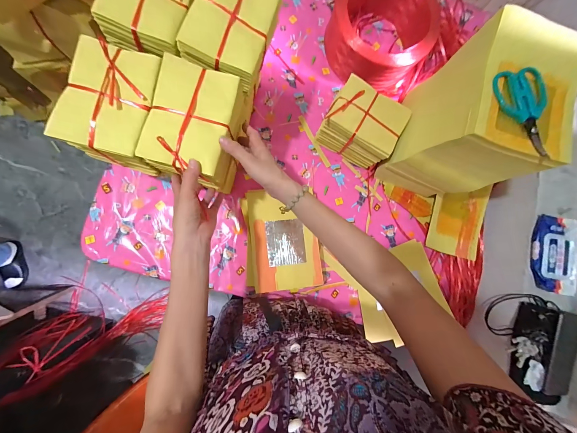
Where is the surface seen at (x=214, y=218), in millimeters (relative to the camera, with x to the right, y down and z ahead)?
(-124, 3, 414)

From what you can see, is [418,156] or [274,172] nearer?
[274,172]

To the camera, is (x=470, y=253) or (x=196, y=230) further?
(x=470, y=253)

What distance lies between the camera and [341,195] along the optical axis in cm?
66.2

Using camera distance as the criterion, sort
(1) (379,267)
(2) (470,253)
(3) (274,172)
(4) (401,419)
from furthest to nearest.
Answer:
(2) (470,253), (3) (274,172), (1) (379,267), (4) (401,419)

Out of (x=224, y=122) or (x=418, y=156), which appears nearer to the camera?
(x=224, y=122)

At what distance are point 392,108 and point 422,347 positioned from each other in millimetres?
496

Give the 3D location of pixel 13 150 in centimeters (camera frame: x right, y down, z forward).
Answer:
(-143.7, -34.2, 128.5)

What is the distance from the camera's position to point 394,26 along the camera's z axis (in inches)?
28.33

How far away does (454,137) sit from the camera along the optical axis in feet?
1.378

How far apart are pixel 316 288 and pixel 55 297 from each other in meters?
1.273

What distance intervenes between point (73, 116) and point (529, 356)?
930mm

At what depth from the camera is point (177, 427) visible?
11.39 inches

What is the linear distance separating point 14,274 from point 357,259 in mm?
1630

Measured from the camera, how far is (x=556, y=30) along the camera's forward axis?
0.403 metres

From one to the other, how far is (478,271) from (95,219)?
3.181 ft

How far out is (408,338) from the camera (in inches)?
11.80

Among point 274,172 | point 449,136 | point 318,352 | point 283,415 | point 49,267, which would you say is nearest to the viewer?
point 283,415

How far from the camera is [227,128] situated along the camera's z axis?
0.392 metres

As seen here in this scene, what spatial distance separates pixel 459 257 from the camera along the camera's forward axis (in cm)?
65.3

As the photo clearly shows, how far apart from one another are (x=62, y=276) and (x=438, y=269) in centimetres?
163.7

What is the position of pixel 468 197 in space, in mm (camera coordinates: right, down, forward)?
(500, -52, 683)

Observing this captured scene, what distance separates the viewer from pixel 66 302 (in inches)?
47.09
